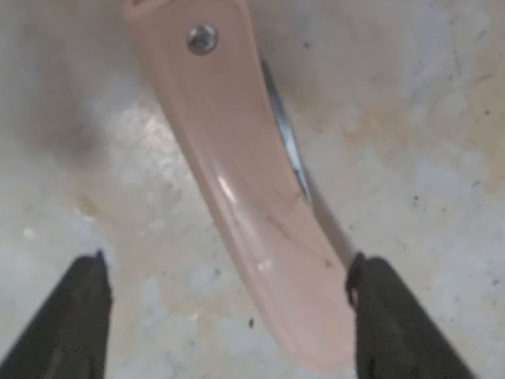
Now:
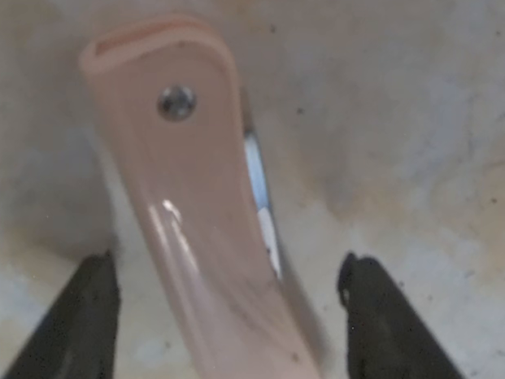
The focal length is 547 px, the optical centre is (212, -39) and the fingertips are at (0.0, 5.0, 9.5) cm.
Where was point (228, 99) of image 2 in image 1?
[244, 33]
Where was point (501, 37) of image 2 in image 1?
out of view
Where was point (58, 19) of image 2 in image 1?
out of view
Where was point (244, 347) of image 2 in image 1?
[283, 265]
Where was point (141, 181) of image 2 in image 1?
[181, 114]
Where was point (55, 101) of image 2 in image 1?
[103, 53]
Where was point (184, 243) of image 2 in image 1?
[222, 175]
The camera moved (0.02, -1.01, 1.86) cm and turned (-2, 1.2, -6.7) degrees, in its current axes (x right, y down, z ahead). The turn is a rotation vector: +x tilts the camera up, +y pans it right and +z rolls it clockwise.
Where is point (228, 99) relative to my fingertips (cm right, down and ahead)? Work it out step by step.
Same point in image 1: (244, 33)
Lens distortion: small
With the camera's turn undone = (244, 33) rotated by (2, -1.2, 6.7) degrees = (225, 16)
Parallax in y = 16 - 99 = -83 px
Pixels from centre = 16 - (-39) = 55 px
Depth = (focal length * move down - pixels from centre * move ahead) / parallax = (547 * (-1.01) - 55 * 1.86) / (-83) = (-552.47 - 102.3) / (-83) = -654.77 / (-83) = 7.9 cm
Right of the camera = (x - centre x) * depth / focal length = (228 - 212) * 7.9 / 547 = 0.2 cm
Down from the camera = (y - centre y) * depth / focal length = (99 - (-39)) * 7.9 / 547 = 2.0 cm
From the fingertips = (right, down, depth) - fingertips = (0.2, 2.0, 7.9) - (0.0, 5.0, 9.5) = (0.2, -3.0, -1.6) cm
Between the fingers? no
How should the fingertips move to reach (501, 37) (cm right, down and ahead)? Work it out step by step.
Same point in image 1: out of view, so can't triangulate
Estimated depth ~ 9.6 cm
Right of the camera = (x - centre x) * depth / focal length = (501 - 212) * 9.6 / 547 = 5.1 cm
Down from the camera = (y - centre y) * depth / focal length = (37 - (-39)) * 9.6 / 547 = 1.3 cm
From the fingertips = (right, down, depth) - fingertips = (5.1, 1.3, 9.6) - (0.0, 5.0, 9.5) = (5.1, -3.7, 0.1) cm
Between the fingers? no
